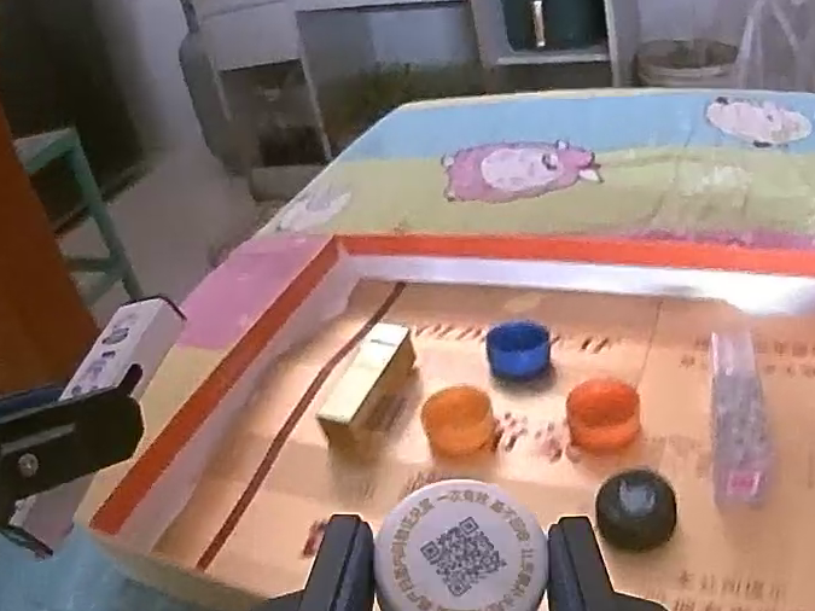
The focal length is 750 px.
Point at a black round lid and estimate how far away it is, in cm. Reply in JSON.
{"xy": [636, 517], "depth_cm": 25.2}
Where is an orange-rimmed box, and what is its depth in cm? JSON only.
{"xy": [797, 587], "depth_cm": 22.8}
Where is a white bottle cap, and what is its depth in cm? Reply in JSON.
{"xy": [463, 554], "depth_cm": 11.9}
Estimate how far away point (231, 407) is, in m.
0.350
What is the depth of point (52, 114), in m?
2.366
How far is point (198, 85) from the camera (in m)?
2.268
